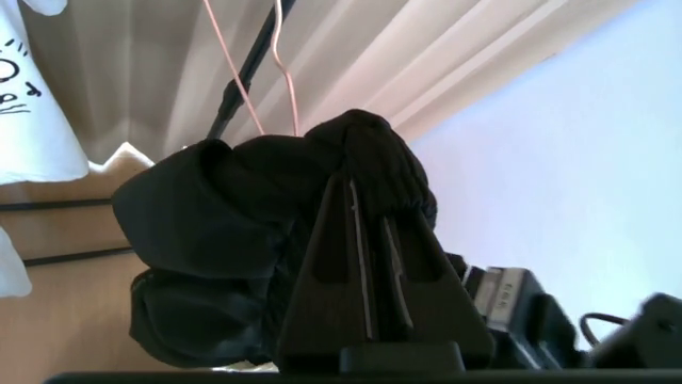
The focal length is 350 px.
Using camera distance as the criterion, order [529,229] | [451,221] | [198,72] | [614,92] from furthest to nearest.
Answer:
[451,221] → [529,229] → [614,92] → [198,72]

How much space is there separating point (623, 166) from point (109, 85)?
1319mm

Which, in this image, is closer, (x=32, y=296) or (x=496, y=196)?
(x=32, y=296)

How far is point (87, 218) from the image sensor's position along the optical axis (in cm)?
106.9

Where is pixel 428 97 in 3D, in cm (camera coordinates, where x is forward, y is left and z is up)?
(124.0, -31.7, 33.2)

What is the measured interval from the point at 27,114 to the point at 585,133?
1.295m

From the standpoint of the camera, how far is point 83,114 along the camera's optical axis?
0.811 metres

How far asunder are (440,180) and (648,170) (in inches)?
26.20

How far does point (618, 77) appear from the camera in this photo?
3.078ft

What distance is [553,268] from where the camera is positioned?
3.588 ft

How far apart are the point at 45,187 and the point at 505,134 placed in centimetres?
148.3

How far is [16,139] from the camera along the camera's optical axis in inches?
23.36

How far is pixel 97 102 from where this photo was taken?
0.805 metres

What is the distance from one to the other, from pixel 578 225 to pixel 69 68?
132.7 cm

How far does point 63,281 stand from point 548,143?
1.509 m

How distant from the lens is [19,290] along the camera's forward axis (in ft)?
2.256

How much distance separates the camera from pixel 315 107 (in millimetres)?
1054

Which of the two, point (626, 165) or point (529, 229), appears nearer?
point (626, 165)

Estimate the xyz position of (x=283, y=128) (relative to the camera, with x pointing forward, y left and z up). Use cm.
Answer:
(119.1, 18.9, 21.3)

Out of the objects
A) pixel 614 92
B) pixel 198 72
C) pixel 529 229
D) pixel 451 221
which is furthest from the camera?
pixel 451 221

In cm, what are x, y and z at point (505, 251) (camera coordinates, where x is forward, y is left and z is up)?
(122.0, -58.2, -21.1)

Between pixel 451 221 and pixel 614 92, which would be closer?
pixel 614 92

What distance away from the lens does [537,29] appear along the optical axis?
0.985 metres
